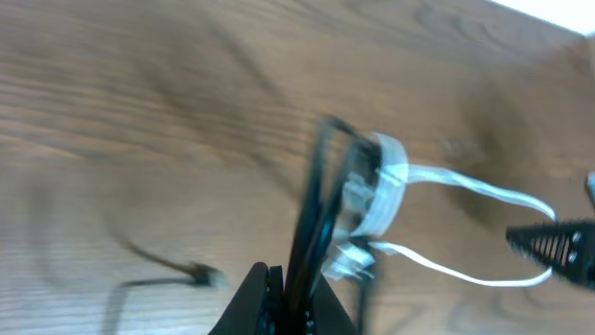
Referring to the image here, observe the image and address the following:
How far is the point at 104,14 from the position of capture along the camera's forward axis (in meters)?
0.338

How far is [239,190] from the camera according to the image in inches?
14.50

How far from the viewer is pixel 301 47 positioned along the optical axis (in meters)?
0.442

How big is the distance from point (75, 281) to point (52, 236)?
0.044m

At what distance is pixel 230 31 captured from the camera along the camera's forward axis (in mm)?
399

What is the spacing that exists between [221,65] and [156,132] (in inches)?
4.33

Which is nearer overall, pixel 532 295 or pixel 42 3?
pixel 42 3

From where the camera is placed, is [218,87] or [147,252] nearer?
[147,252]

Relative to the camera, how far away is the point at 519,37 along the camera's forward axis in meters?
0.690

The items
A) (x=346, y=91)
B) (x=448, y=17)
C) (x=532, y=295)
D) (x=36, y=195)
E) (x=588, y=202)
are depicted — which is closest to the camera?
(x=36, y=195)

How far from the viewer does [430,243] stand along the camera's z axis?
1.565ft

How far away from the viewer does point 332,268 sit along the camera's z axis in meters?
0.402

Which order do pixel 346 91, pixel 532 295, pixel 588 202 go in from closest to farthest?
pixel 346 91 < pixel 532 295 < pixel 588 202

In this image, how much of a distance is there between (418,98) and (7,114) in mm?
501

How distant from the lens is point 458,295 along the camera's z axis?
482 millimetres

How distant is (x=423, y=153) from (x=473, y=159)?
0.360 ft

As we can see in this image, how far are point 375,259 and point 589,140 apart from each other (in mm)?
627

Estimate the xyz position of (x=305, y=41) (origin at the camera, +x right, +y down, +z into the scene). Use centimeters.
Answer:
(1.0, -16.7, 44.7)

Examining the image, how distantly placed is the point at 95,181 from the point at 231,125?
0.479 feet

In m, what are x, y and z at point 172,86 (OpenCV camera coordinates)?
(-0.134, -0.087, 0.356)

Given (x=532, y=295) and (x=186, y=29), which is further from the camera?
(x=532, y=295)

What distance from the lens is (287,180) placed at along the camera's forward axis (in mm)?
396

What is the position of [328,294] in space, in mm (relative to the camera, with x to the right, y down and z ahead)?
(7, 28, 74)
